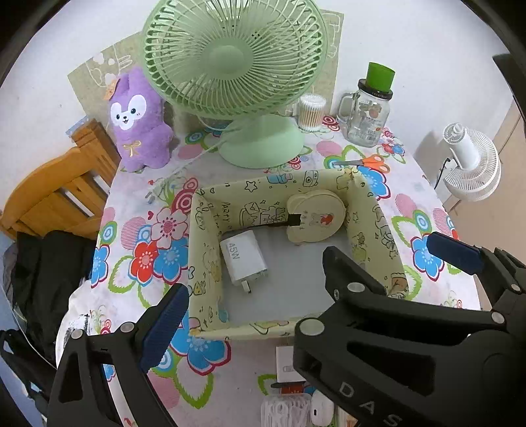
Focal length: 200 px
**When rendering a z-buffer whose values increase with distance from the camera, which has the smaller value, the white charger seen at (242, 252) or the green desk fan?**
the green desk fan

**Treating the image as a 2D array with row 0 at the bottom, is the green desk fan in a lower-numbered row than the white charger?**
no

**If you crop this photo from the top edge downward, is the green desk fan the last of the two to be cut away, compared with the white charger?**
no

